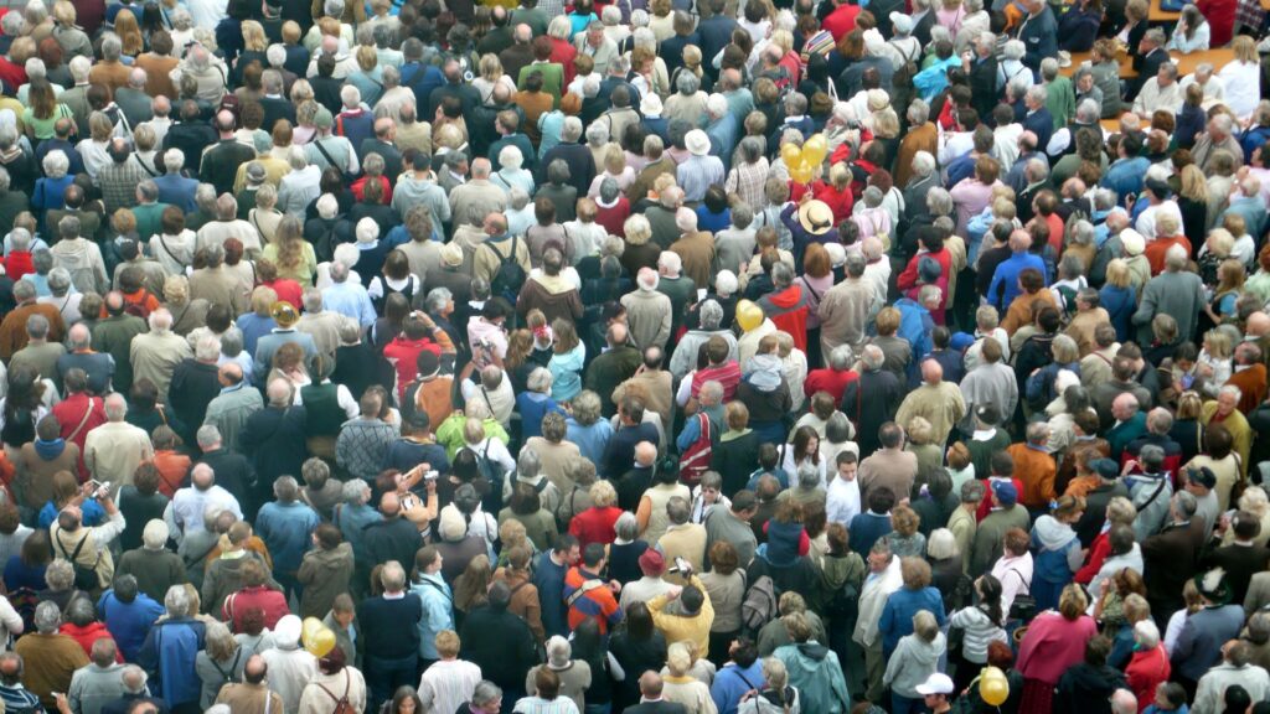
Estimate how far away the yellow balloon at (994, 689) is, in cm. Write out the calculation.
Endpoints: (994, 666), (994, 707)
Physical size ≈ 29.0 cm
Apparent size = 707 − 666 = 41 px
Focal length ≈ 2190 px
Depth = focal length × physical size ÷ apparent size = 2190 × 29.0 ÷ 41 = 1549.0 cm
